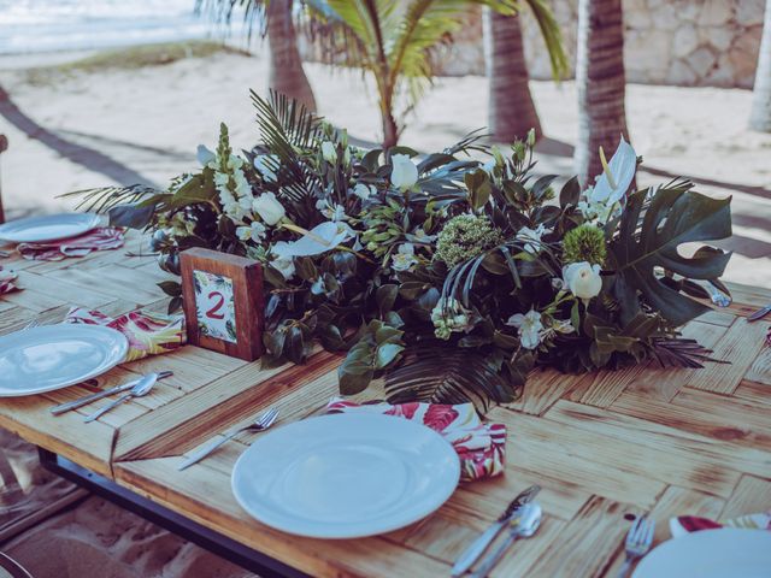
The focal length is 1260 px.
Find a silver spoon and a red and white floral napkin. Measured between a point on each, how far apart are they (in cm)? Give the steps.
Silver spoon: at (124, 397), depth ≈ 182.9 cm
Red and white floral napkin: at (451, 428), depth ≈ 167.7 cm
Difference across the image ≈ 46.5 cm
Depth difference = 182.9 - 167.7 = 15.2 cm
Distance = sqrt(difference across the image^2 + depth difference^2) = sqrt(46.5^2 + 15.2^2) = 48.9 cm
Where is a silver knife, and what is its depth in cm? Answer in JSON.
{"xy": [103, 394], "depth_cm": 183.8}
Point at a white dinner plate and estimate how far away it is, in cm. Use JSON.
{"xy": [345, 476], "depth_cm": 157.8}
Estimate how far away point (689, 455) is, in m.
1.639
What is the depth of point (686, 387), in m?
1.828
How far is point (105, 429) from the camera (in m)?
1.744
